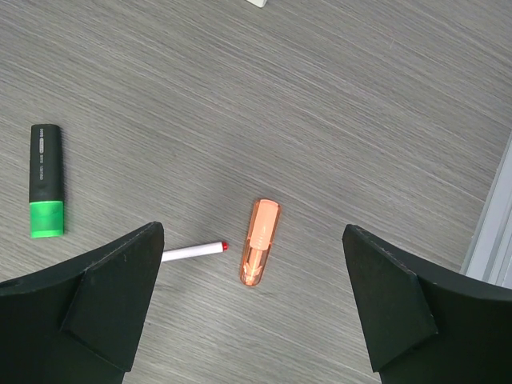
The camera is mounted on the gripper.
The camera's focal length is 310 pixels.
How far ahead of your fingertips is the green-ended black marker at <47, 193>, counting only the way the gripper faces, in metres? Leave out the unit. 0.095
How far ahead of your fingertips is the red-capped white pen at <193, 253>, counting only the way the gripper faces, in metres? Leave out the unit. 0.066
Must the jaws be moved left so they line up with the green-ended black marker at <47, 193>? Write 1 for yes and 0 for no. 1
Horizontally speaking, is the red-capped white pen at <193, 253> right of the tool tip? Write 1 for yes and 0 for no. 0
